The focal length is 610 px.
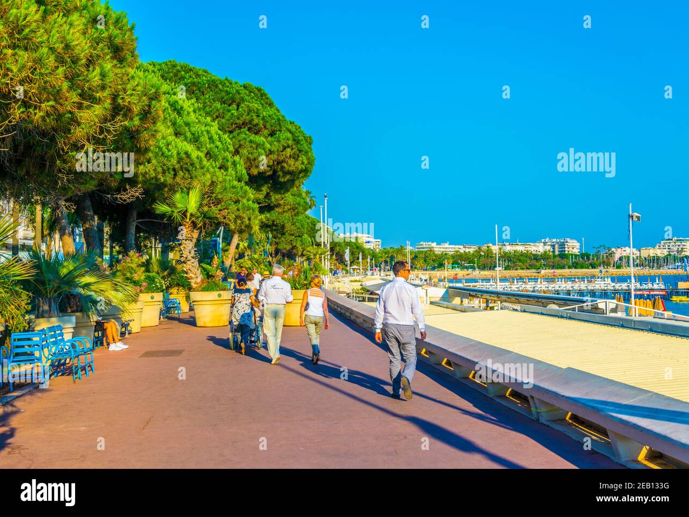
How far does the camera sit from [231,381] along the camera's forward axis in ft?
31.2

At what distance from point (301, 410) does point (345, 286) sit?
2032 inches

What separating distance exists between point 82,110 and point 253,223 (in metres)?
15.7

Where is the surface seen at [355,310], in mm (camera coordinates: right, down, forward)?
(365, 1659, 19547)

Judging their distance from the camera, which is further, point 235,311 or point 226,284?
point 226,284

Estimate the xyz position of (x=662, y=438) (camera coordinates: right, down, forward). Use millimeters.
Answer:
(2412, 1368, 4612)

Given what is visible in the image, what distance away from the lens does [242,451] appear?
18.6 feet

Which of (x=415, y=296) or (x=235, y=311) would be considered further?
(x=235, y=311)

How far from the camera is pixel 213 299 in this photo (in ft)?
60.3

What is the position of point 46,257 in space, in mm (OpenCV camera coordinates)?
(-5856, -27, 11956)

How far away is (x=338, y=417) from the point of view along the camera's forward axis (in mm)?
7043

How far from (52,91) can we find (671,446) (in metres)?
8.03

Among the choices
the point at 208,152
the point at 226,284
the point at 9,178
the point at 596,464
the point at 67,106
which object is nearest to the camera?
the point at 596,464

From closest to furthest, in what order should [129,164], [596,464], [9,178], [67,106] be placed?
1. [596,464]
2. [67,106]
3. [9,178]
4. [129,164]

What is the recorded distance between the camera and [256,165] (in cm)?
3066

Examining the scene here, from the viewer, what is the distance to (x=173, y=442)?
6.02m

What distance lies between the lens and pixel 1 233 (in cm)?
853

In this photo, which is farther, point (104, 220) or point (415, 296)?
point (104, 220)

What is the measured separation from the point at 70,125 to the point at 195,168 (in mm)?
11531

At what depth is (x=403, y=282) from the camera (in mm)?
8445

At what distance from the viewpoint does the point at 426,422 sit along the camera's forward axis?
683cm

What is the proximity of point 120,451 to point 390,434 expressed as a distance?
264 centimetres
